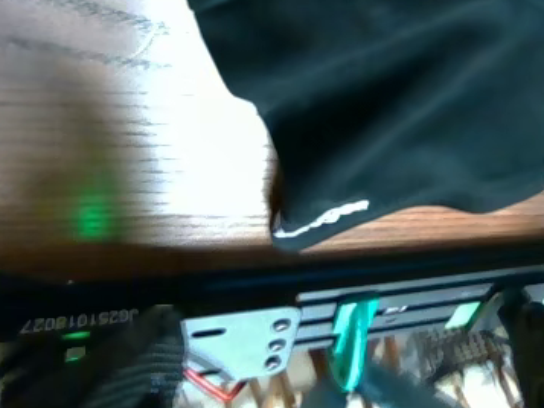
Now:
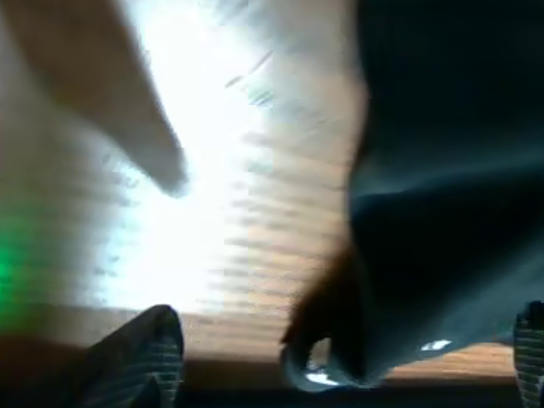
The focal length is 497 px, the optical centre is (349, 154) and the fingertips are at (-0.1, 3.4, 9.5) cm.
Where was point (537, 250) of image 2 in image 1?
[385, 125]
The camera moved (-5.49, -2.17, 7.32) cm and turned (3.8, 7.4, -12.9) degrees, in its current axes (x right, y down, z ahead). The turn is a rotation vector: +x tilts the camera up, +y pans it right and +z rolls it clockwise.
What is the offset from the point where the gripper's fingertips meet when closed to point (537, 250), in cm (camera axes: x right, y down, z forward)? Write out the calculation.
Match in image 1: (385, 125)
Lens distortion: small
Without the rotation = (385, 125) rotated by (-3.8, -7.4, 12.9) degrees = (323, 159)
Parallax in x = 323 - 537 = -214 px
Pixels from centre = 323 - 349 = -26 px
Depth = (focal length × move right - pixels from centre × move ahead) / parallax = (497 × (-5.49) - (-26) × 7.32) / (-214) = (-2728.53 - (-190.32)) / (-214) = -2538.21 / (-214) = 11.9 cm
Right of the camera = (x - centre x) × depth / focal length = (537 - 349) × 11.9 / 497 = 4.5 cm
Down from the camera = (y - centre y) × depth / focal length = (250 - 154) × 11.9 / 497 = 2.3 cm
From the fingertips = (right, down, depth) - fingertips = (4.5, 2.3, 11.9) - (-0.1, 3.4, 9.5) = (4.6, -1.1, 2.4) cm
Would closing now pinch that exact spot? no
